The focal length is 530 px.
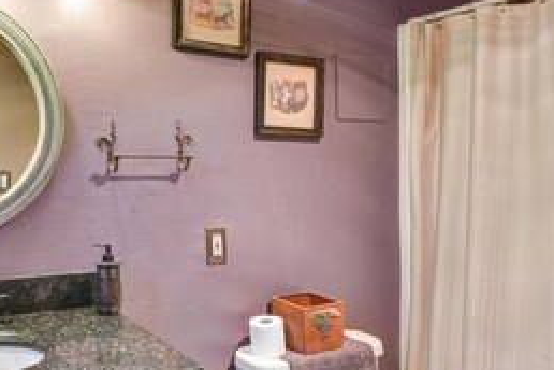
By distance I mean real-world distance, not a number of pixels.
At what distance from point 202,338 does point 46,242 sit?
0.62 metres

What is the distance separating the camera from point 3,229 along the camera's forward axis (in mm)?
1330

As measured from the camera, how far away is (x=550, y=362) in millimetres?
1860

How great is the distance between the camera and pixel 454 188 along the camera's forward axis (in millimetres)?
2081

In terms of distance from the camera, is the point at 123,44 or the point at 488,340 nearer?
the point at 123,44

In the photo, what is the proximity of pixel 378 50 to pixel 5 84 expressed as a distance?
1.41 m

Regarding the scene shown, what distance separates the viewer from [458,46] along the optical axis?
205 cm

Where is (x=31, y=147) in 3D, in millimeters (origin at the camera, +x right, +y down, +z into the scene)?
(-689, -104, 1361)

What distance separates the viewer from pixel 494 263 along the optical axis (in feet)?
6.48

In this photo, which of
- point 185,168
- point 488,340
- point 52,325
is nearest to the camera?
point 52,325

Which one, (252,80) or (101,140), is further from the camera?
(252,80)

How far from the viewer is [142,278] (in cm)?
159

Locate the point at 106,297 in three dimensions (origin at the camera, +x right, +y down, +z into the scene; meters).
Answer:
(-0.48, 0.31, 1.42)

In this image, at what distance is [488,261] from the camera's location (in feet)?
6.52

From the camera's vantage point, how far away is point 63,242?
4.69ft

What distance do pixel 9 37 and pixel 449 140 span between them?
5.05ft

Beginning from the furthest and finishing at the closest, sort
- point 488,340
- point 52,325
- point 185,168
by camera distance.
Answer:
point 488,340 → point 185,168 → point 52,325

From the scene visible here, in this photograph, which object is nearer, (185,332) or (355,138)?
(185,332)

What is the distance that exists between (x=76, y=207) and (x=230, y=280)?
590 mm

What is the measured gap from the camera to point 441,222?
6.94ft

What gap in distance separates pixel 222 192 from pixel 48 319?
684 millimetres

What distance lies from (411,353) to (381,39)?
3.94 ft

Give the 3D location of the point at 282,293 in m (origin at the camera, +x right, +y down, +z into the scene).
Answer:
(-0.01, 0.37, 1.92)
